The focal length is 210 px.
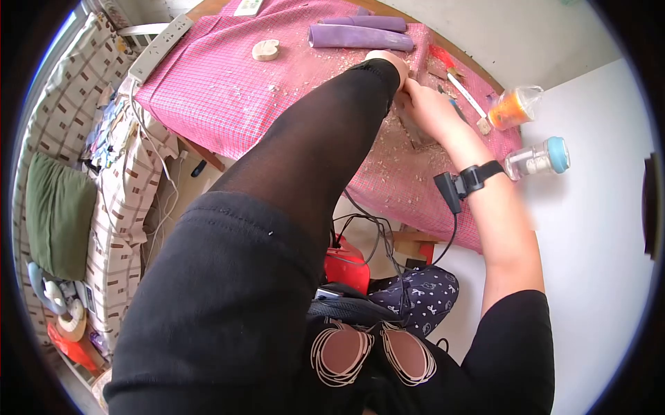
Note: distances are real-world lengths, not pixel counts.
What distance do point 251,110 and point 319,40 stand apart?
0.194 m

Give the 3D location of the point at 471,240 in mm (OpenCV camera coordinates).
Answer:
(298, 75, 392)

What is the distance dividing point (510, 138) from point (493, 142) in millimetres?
118

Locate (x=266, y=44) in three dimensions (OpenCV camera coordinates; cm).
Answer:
(-12.9, -30.6, 30.1)

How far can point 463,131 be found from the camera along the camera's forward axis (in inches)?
10.91

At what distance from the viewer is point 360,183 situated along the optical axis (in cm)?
33.5

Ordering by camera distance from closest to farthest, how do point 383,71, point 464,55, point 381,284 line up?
1. point 383,71
2. point 464,55
3. point 381,284

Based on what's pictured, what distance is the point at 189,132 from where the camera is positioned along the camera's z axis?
1.049 ft

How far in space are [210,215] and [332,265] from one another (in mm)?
535

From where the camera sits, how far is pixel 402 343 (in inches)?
8.71

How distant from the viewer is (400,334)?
242mm

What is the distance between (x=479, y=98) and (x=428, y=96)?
0.331 metres

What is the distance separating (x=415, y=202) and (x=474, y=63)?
1.959 feet

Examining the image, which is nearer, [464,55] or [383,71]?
[383,71]

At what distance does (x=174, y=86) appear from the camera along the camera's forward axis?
0.270 metres

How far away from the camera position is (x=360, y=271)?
603mm

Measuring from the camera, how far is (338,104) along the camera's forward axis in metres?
0.165

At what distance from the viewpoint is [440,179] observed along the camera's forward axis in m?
0.315

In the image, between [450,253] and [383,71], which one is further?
[450,253]

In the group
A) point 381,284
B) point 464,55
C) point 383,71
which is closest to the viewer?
point 383,71

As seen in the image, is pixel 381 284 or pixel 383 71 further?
pixel 381 284

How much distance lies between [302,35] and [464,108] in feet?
1.346

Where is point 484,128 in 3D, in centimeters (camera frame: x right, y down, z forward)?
(37.7, -19.4, 41.5)
